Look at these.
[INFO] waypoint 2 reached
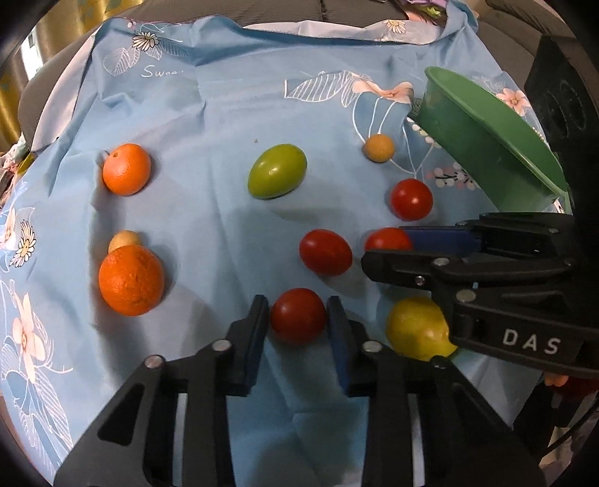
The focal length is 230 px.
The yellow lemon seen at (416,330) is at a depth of 0.094 m.
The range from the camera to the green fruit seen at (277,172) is 0.142 m.
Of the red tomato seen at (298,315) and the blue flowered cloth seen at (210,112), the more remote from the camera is the blue flowered cloth.
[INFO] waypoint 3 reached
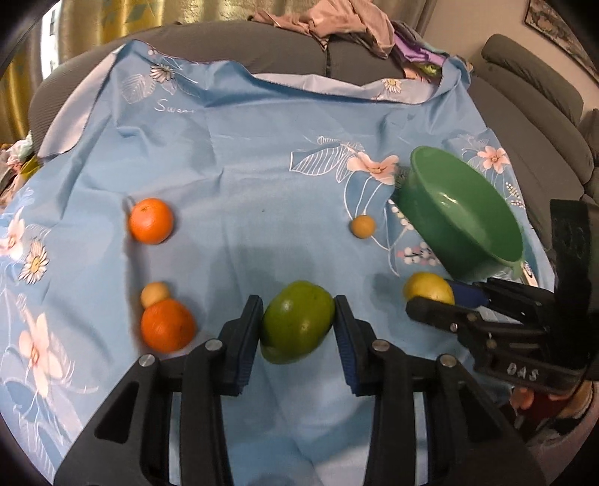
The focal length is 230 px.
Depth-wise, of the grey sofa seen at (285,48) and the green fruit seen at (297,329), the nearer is the green fruit.
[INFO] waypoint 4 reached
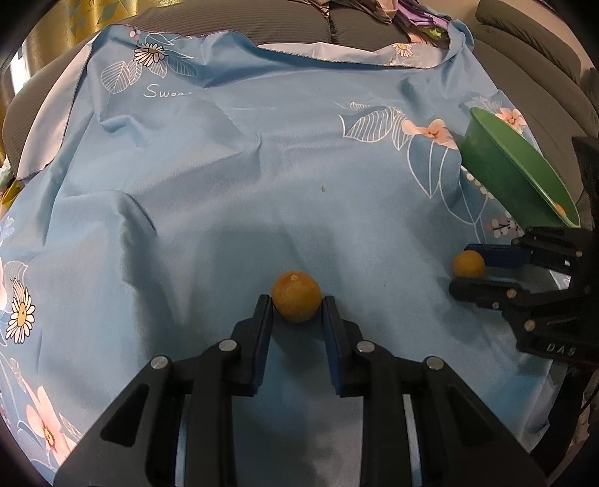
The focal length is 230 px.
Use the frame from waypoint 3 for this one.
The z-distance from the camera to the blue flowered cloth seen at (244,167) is 0.242 m.
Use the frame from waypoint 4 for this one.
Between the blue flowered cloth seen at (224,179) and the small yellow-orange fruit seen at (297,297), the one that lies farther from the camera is the blue flowered cloth.
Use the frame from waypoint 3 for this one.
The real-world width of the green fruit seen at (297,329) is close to 0.030 m.
